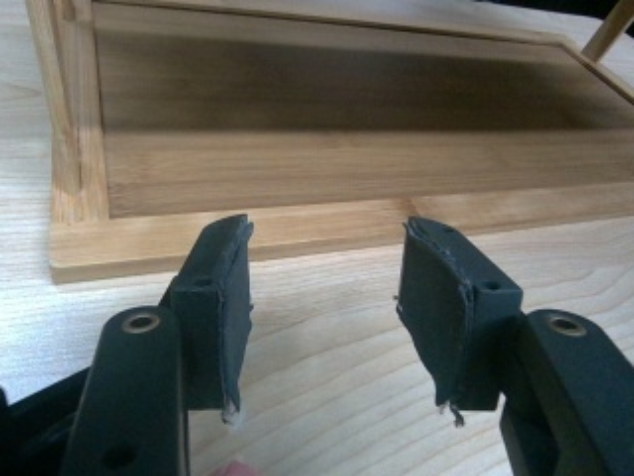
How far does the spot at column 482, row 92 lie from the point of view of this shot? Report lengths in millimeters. Around 325 mm
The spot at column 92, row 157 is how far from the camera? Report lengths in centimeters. Around 17.3 cm
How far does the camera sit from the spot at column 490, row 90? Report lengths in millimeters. Around 331 mm
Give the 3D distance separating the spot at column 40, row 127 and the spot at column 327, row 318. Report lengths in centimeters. Around 15.7 cm
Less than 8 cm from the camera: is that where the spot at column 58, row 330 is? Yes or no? No
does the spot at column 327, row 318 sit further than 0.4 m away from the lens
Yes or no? No
